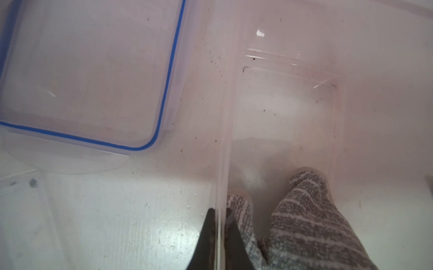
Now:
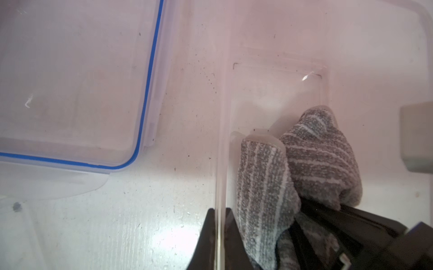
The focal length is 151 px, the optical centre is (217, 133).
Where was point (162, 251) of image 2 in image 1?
[169, 232]
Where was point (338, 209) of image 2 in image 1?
moved
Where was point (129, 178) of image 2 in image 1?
[137, 158]
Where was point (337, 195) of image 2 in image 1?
moved
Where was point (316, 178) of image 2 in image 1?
moved
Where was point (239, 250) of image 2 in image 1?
on the gripper
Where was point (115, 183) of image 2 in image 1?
[124, 163]
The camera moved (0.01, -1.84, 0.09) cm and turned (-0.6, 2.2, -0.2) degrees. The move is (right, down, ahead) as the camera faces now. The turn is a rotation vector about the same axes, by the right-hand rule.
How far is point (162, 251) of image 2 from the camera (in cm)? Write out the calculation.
Same point in image 1: (169, 232)
Lens distortion: small, but non-square pixels can throw off triangulation
Estimated depth ~ 14.7 cm
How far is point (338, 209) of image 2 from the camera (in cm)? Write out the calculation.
Same point in image 1: it moved, so can't triangulate
Estimated depth ~ 11.1 cm
